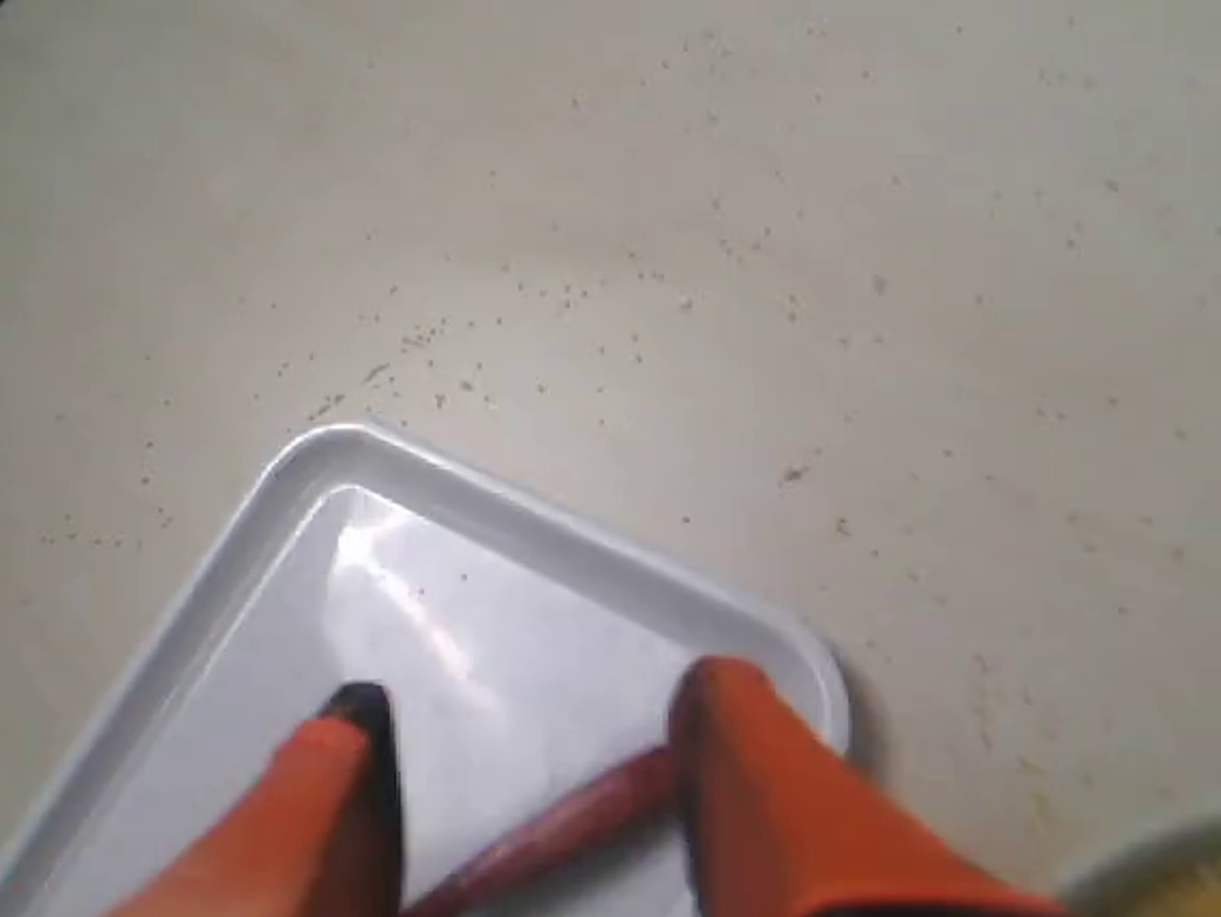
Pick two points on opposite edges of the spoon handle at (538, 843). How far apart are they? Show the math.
Physical size ≈ 1.2 cm
Edges: (527, 822), (553, 871)
Size in the image = √((553 - 527)² + (871 - 822)²) = 55 px
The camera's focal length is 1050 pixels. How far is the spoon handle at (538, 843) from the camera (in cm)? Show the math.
Distance from the camera = focal length × physical size / size in the image = 1050 × 1.2 / 55 = 22.9 cm
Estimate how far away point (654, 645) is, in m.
0.276
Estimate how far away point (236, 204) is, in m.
0.426
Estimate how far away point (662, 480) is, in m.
0.297
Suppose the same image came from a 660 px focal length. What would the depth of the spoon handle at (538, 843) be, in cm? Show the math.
Distance from the camera = focal length × physical size / size in the image = 660 × 1.2 / 55 = 14.4 cm
